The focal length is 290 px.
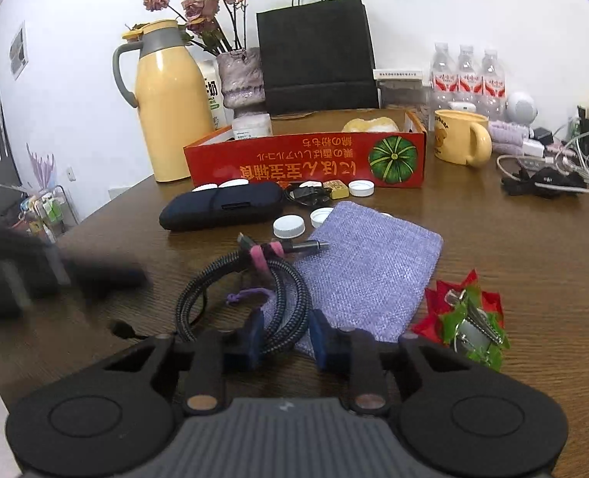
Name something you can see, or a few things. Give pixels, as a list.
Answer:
- coiled black braided cable [247,291]

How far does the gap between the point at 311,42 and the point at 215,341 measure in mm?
626

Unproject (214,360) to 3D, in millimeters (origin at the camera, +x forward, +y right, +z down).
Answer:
(73, -22, 34)

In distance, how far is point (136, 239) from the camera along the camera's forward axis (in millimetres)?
316

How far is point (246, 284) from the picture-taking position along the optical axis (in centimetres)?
21.3

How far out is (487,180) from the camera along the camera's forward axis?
1.087 feet

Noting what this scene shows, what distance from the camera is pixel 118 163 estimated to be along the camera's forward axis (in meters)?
1.070

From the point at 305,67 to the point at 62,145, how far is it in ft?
4.817

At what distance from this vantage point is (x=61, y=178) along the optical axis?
130.6 centimetres

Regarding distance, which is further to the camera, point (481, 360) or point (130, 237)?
point (130, 237)

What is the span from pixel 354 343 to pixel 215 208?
0.236 m

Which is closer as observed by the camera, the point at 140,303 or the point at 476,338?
the point at 476,338

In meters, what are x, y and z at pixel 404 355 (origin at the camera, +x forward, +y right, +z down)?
(0.076, 0.033, 0.034)

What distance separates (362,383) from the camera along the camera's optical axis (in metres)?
0.062

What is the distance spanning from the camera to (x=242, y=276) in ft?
0.724

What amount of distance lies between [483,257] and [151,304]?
0.910 ft

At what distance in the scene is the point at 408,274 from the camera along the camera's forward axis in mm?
185

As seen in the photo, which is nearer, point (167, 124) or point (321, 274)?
point (321, 274)
